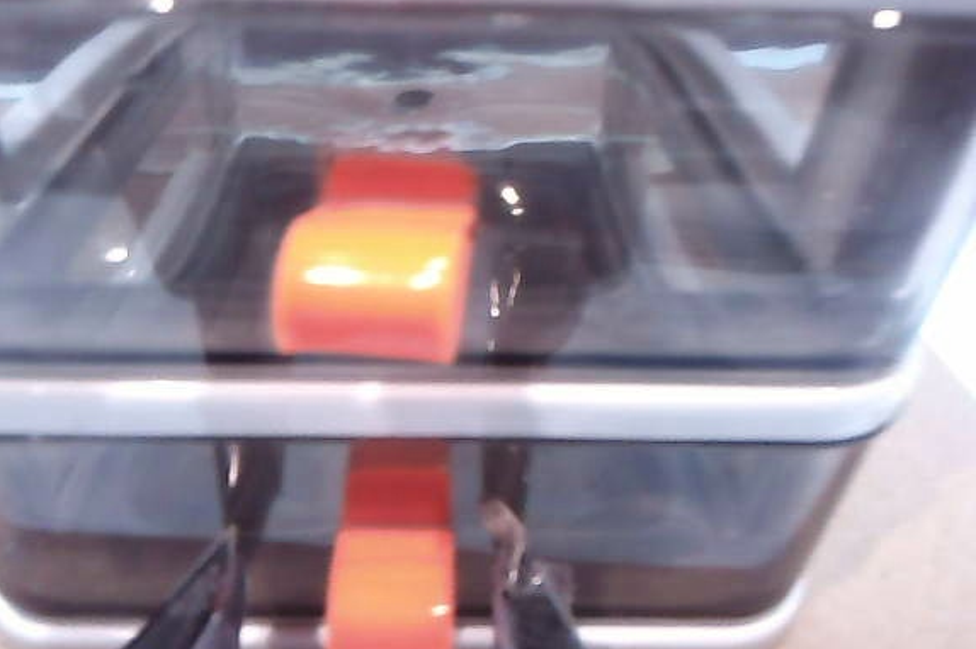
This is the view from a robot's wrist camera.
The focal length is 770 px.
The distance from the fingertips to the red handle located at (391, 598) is 0.4 cm.
